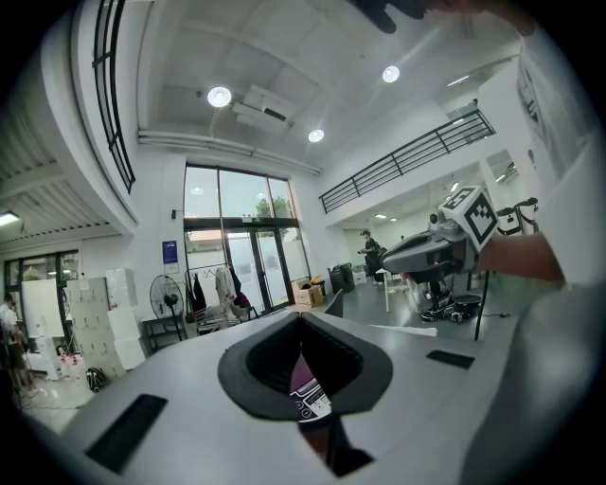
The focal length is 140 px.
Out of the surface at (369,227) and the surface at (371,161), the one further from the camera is the surface at (369,227).
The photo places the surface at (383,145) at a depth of 3.74 metres.
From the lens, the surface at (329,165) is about 5.38 metres away.
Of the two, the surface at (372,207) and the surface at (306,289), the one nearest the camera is the surface at (306,289).
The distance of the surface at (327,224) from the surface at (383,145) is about 3.49 metres.
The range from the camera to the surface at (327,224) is 5.65 metres.
